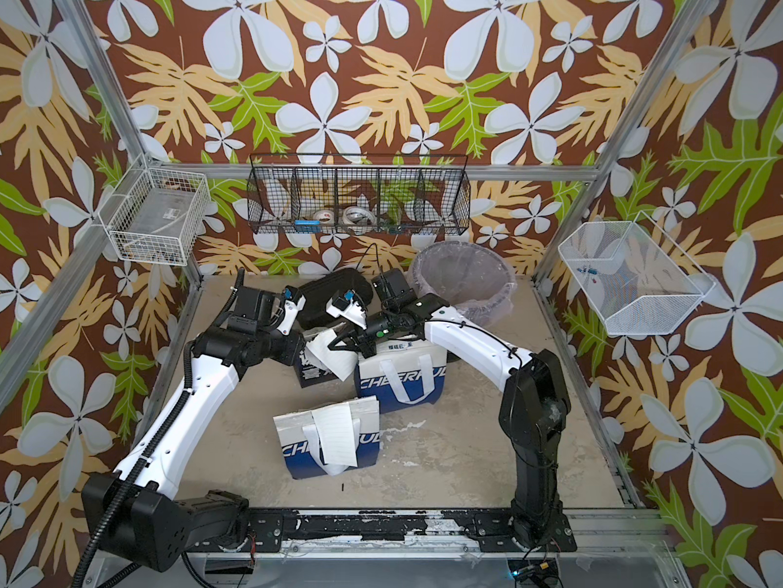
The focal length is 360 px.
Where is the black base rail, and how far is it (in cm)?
(406, 529), 76.4 cm
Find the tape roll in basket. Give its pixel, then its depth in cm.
(359, 218), 99.2 cm
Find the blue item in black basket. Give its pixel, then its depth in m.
(302, 225), 0.910 m
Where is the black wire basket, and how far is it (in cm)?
(296, 193), 98.1 cm
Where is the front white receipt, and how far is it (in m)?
(334, 425), 0.678 m
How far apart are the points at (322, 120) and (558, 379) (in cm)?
75.5
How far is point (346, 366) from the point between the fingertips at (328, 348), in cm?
6.1
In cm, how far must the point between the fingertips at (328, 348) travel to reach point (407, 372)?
18.3
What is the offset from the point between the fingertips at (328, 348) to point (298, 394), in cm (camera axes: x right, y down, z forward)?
-8.8, 13.6, 15.0
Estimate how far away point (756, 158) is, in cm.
58.9
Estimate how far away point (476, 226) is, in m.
1.112
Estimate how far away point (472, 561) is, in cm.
72.3
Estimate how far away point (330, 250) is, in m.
1.192
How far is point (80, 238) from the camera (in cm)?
72.7
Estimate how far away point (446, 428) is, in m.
0.907
